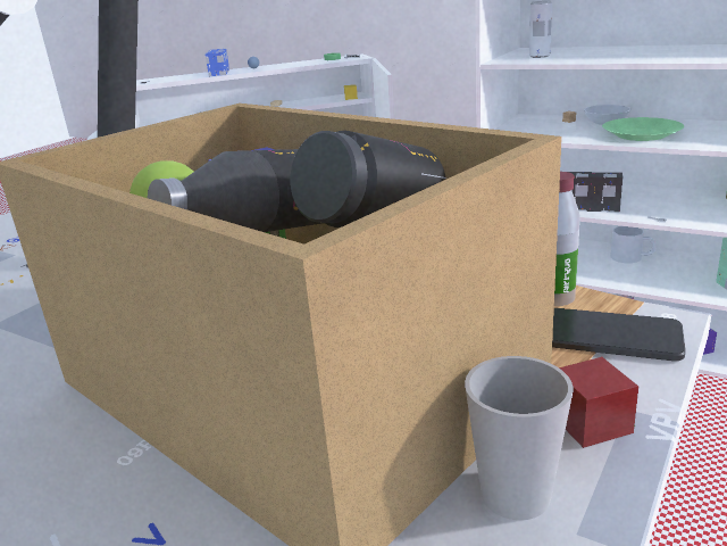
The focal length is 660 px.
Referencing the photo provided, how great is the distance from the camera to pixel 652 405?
543mm

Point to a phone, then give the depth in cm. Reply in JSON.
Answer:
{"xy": [618, 333], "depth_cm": 62.9}

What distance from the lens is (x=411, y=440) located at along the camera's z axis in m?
0.424

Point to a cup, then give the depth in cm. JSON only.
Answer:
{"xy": [517, 439], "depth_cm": 40.7}

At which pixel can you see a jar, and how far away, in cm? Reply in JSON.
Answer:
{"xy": [357, 175], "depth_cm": 42.9}

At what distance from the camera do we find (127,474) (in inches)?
20.38

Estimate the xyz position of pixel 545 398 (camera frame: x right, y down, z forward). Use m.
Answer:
(0.125, 0.086, 0.451)

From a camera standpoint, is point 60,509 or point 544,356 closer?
point 60,509

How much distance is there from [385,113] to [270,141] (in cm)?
155.8

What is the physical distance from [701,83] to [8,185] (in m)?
1.716

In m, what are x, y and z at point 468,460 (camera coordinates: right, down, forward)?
(0.078, 0.139, 0.490)

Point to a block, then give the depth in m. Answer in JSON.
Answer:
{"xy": [600, 402], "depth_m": 0.489}

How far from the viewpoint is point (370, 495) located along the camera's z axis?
1.322ft

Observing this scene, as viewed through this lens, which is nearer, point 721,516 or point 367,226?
point 367,226

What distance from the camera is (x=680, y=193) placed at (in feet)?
5.928

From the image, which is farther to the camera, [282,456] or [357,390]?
[282,456]

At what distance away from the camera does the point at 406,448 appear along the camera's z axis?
42.1 cm

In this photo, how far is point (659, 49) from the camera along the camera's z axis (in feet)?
5.486

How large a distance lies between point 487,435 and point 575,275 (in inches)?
13.09

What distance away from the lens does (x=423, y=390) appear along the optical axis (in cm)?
42.0

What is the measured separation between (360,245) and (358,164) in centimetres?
10.4
